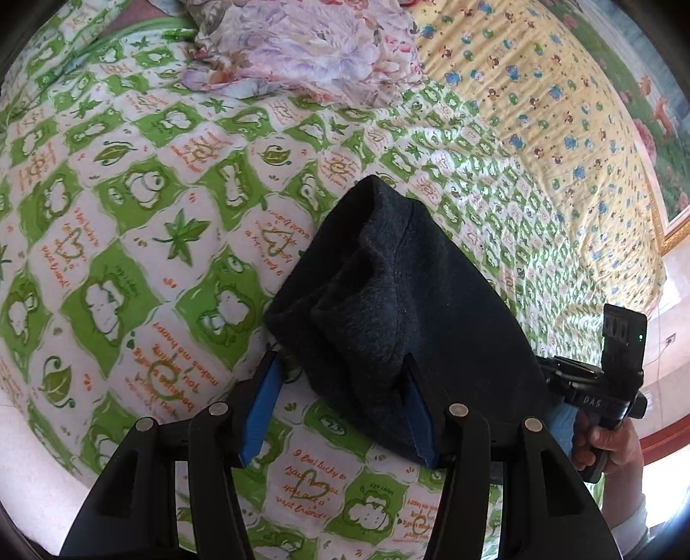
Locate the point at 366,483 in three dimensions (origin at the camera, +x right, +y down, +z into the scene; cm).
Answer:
(1.4, 9.9, 10.9)

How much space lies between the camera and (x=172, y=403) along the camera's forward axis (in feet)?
0.27

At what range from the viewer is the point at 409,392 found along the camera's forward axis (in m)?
0.09

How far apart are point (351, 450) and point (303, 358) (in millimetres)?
54

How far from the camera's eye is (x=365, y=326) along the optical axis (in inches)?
3.90

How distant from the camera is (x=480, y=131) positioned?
0.43 metres

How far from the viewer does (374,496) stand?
10.8 centimetres

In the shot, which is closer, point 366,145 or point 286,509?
point 286,509

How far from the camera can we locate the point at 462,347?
14.5cm

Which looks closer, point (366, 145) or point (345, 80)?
point (366, 145)

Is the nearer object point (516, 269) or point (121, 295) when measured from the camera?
point (121, 295)

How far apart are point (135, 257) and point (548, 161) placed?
2.353ft

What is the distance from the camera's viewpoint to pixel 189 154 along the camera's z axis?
125 millimetres

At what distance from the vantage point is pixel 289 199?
15.3 centimetres

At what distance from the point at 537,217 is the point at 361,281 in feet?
1.78

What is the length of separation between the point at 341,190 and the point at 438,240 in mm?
82

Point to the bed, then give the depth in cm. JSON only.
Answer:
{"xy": [130, 216], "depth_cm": 9.6}

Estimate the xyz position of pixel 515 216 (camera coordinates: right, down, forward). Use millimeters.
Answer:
(322, -134, 395)
